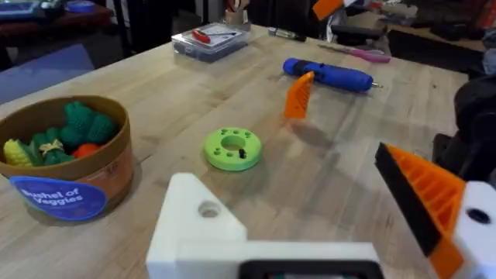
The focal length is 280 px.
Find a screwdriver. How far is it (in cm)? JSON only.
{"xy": [350, 80], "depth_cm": 62.4}
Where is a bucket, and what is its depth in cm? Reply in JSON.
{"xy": [88, 187], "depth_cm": 29.3}
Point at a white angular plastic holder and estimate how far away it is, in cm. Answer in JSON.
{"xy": [200, 246], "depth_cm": 8.7}
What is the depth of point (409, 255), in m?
0.324
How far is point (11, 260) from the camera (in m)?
0.287
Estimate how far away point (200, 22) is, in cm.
247.0
